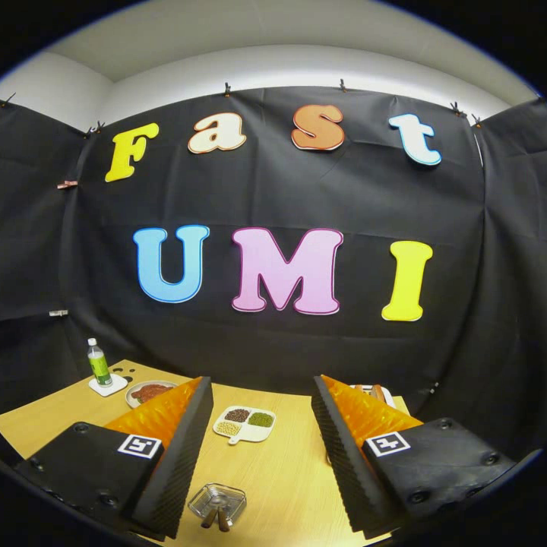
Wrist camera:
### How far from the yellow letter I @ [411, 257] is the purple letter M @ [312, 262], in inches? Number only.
13.4

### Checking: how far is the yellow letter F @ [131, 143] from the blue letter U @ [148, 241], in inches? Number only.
22.0

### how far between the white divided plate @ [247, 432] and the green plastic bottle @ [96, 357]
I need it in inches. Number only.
22.8

